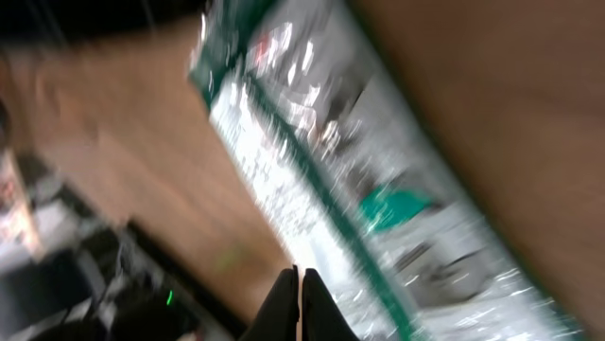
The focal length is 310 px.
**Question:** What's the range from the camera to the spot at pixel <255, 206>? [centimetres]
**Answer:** I'd estimate 25 centimetres.

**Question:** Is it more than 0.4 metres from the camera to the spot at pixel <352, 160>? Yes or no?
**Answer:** no

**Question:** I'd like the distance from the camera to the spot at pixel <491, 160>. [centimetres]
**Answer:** 14 centimetres or so.

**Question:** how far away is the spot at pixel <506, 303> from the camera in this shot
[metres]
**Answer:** Its depth is about 0.14 metres.

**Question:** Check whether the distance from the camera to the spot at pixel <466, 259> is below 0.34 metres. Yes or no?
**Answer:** yes

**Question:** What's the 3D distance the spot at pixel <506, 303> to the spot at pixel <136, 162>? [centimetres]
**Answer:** 37 centimetres or so.

